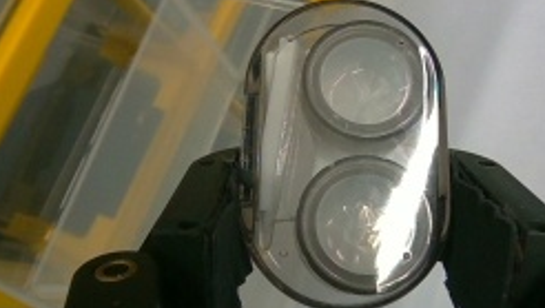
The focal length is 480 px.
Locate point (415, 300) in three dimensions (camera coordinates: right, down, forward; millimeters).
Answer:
(89, 91, 291)

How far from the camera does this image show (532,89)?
0.311 m

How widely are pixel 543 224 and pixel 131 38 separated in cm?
22.3

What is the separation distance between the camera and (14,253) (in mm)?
204

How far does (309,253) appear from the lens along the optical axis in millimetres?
89

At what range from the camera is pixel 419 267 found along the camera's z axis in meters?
0.087

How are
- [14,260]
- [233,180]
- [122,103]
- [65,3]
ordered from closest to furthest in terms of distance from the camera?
[233,180] < [65,3] < [14,260] < [122,103]

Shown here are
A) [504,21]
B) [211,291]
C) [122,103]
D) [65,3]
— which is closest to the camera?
[211,291]

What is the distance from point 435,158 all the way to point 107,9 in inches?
7.25

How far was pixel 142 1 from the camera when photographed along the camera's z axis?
21.1cm

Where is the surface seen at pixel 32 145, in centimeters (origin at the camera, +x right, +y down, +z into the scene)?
(-12.1, -0.4, 24.6)

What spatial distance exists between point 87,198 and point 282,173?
0.583 feet

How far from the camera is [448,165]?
96 millimetres

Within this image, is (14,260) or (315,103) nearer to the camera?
(315,103)

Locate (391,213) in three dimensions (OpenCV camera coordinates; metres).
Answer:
(0.022, 0.011, 0.088)

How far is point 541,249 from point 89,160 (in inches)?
8.75

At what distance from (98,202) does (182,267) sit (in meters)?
0.181

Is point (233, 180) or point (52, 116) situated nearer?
point (233, 180)

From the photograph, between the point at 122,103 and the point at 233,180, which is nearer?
the point at 233,180

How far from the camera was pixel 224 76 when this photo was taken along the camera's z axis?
0.787ft

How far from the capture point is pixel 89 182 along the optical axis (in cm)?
24.4

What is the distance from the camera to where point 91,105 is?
269 mm
